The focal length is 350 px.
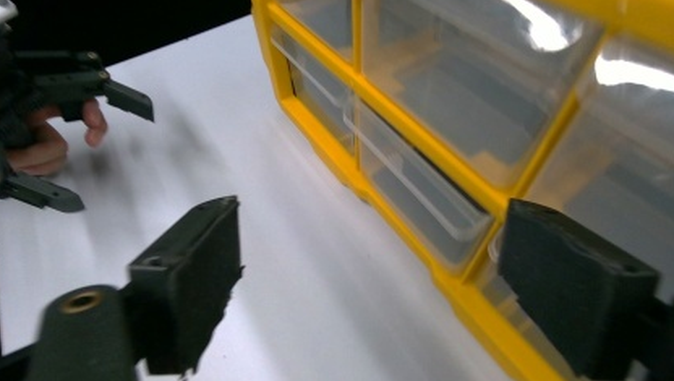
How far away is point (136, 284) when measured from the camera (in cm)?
6.3

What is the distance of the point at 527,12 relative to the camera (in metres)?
0.10

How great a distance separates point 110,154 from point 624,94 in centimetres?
41.7

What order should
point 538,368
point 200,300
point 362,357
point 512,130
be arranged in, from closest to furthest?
point 200,300 → point 512,130 → point 538,368 → point 362,357

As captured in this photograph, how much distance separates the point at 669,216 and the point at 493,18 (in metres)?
0.08

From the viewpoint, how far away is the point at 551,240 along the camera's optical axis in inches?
3.09

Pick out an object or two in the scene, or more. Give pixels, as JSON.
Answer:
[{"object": "lowest clear drawer", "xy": [413, 185]}]

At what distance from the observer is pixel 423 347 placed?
0.24 metres

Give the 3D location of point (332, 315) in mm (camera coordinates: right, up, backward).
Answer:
(-3, -90, -255)

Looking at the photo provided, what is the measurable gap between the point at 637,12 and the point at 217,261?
0.12 m

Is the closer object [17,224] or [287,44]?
[287,44]

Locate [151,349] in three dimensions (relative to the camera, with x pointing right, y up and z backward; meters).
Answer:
(-0.035, -0.030, -0.066)

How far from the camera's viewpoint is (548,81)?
4.47 inches

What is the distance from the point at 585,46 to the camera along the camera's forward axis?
96 millimetres

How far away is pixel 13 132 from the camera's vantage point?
265 millimetres

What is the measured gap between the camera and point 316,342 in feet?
0.81

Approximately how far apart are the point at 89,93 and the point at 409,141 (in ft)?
0.86

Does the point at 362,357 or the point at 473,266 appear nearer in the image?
the point at 473,266
